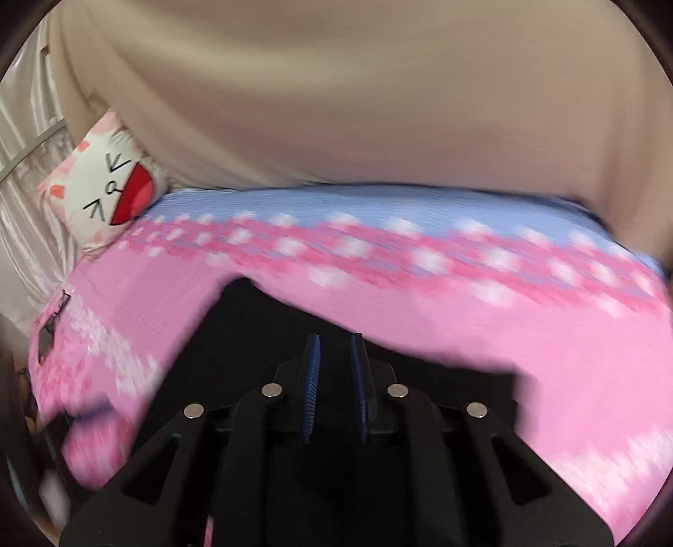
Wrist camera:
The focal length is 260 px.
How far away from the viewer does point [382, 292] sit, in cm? Point [382, 292] lies at roughly 28.6 centimeters from the camera.
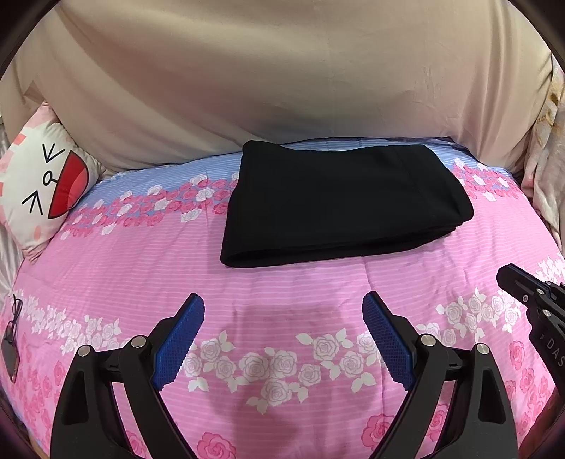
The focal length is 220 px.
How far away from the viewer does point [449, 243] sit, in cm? Point [449, 243] lies at roughly 23.3 centimeters from the camera.
